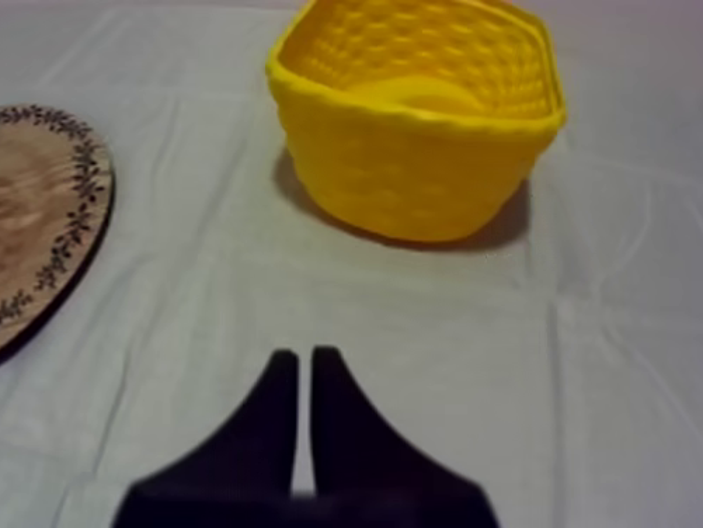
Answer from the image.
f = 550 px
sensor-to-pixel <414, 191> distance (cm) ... 31.3
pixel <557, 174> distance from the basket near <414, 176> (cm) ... 18.6
